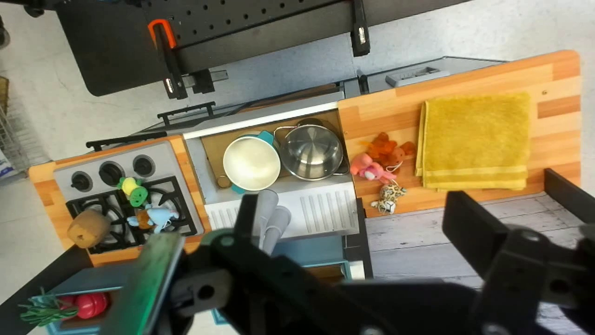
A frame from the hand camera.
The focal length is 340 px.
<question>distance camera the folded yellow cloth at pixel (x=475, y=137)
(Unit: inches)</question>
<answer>Its depth is about 23.6 inches.</answer>
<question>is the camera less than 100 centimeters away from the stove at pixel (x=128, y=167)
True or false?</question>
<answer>true</answer>
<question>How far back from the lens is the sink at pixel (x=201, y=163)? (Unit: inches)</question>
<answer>It's roughly 29.6 inches from the lens.</answer>
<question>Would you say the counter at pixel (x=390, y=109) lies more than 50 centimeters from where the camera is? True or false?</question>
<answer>true</answer>
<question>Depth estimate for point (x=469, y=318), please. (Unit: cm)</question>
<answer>7.3 centimeters, roughly.</answer>
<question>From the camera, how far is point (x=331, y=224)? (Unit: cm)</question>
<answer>Its depth is about 72.2 centimeters.</answer>
